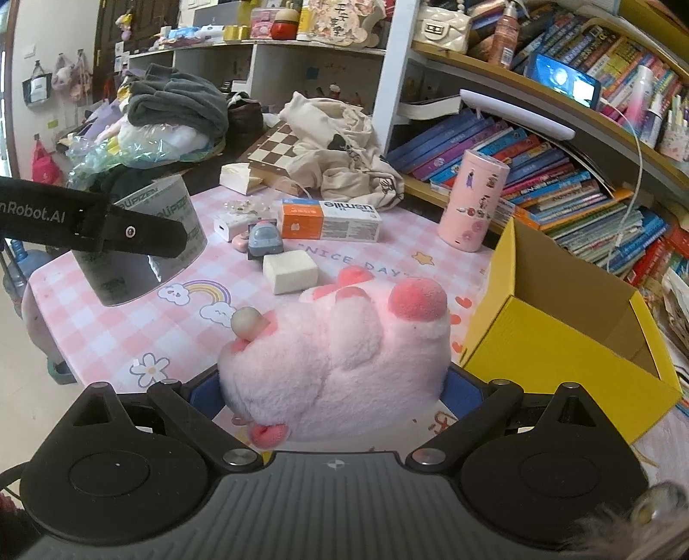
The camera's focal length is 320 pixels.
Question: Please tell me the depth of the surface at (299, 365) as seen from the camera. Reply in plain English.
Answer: Estimated at 101 mm.

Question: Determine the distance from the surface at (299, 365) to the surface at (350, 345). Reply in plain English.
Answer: Roughly 18 mm.

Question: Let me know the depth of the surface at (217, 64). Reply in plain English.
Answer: 947 mm, roughly.

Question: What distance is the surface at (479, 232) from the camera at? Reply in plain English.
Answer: Estimated at 510 mm.

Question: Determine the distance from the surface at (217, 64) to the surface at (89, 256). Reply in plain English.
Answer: They're about 1209 mm apart.

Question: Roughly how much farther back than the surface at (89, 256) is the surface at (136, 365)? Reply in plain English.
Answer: Around 122 mm, I think.

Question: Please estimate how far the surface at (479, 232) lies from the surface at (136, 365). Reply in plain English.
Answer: Looks like 532 mm.

